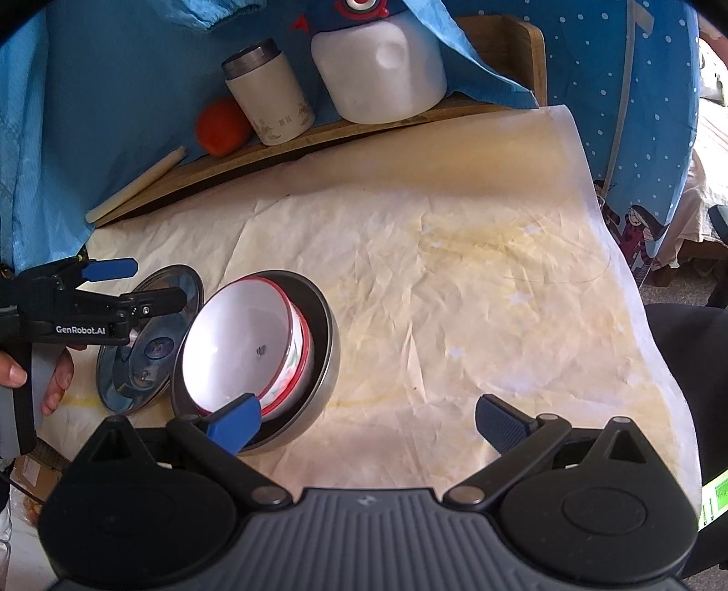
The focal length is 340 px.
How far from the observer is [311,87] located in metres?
0.294

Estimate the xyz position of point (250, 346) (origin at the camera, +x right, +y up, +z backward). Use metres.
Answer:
(-0.078, -0.020, -0.214)

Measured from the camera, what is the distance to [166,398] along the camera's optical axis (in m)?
0.253

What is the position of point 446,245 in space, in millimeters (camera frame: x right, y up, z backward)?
(61, 56, -256)

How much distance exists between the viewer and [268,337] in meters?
0.209

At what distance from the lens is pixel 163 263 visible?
0.379m

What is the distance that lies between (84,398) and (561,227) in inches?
20.90

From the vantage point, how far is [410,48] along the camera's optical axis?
7.90 inches

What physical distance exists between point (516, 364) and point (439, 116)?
228 millimetres

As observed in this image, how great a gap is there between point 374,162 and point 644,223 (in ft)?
1.256

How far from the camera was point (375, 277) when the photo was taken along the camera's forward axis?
10.17 inches

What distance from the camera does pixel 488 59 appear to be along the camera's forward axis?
0.276 meters

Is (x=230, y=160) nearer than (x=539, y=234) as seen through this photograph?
No

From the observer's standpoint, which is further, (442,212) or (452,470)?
(442,212)

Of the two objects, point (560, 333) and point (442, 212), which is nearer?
point (560, 333)

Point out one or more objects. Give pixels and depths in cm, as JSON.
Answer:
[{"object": "steel plate", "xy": [136, 363], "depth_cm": 28.7}, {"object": "paper-covered table", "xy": [455, 296], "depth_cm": 22.8}, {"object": "steel bowl", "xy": [325, 358], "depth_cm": 17.9}, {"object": "white bowl", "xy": [236, 345], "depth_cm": 21.4}]

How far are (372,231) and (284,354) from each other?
158 millimetres

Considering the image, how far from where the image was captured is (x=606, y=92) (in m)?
0.252
